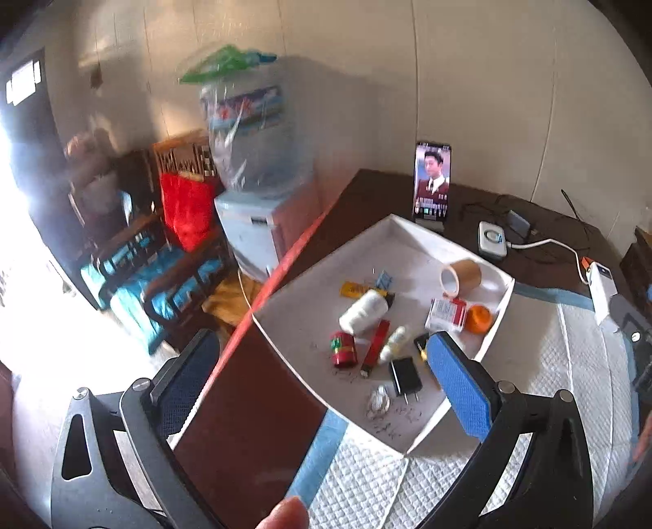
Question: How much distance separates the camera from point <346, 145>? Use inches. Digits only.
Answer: 28.4

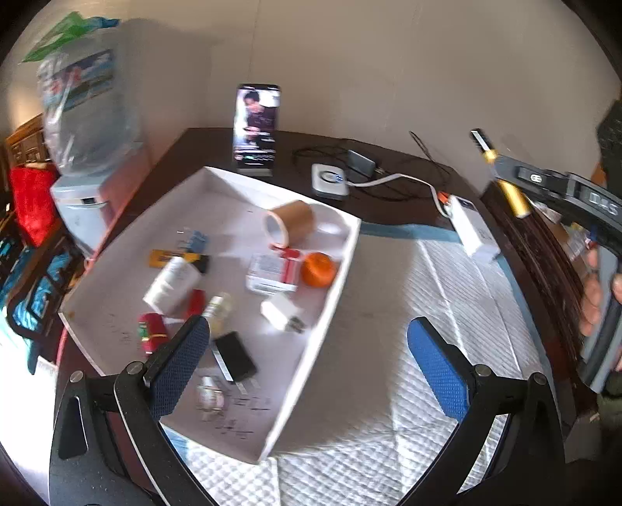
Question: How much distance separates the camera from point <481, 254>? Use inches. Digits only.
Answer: 14.2

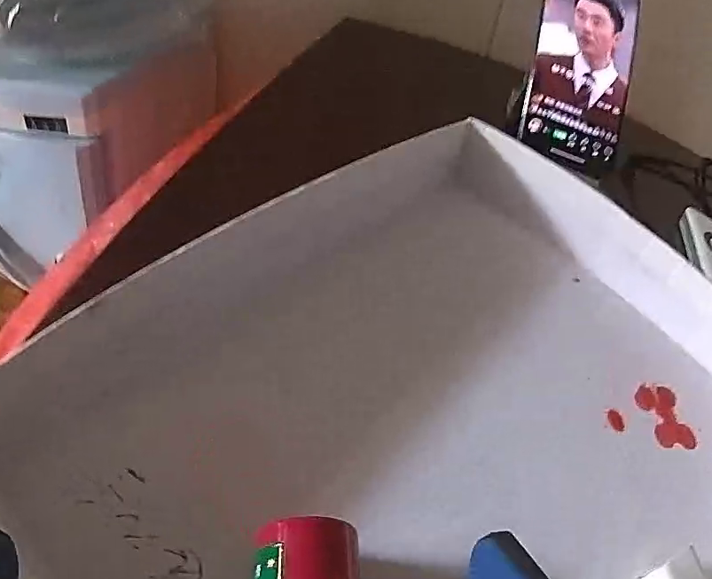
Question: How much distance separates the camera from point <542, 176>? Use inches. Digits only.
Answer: 11.5

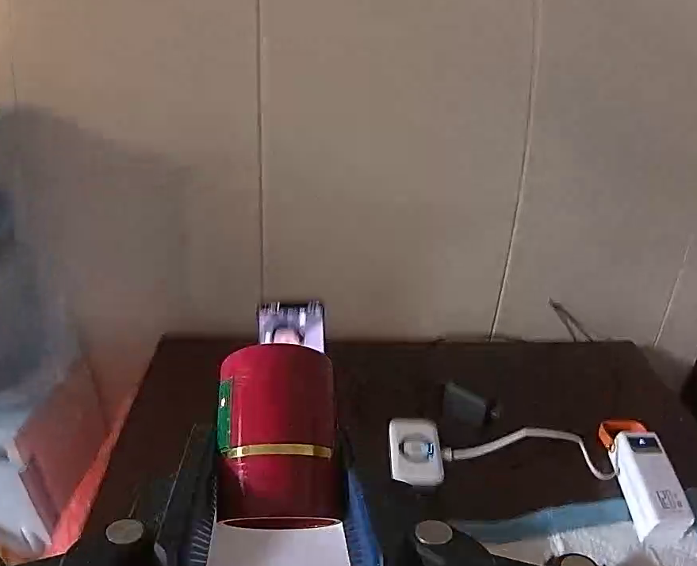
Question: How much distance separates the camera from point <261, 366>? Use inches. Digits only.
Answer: 4.3

